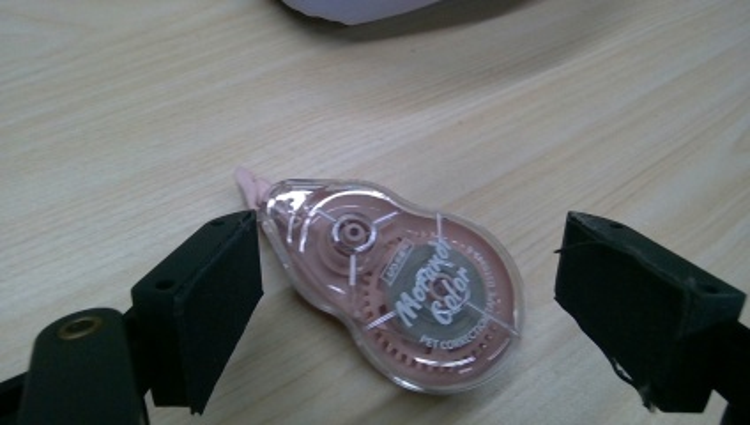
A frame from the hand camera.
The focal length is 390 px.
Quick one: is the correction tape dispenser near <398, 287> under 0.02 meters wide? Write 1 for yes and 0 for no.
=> 0
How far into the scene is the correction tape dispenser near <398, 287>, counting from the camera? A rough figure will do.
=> 11 centimeters
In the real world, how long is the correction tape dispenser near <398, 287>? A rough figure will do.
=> 8 centimeters
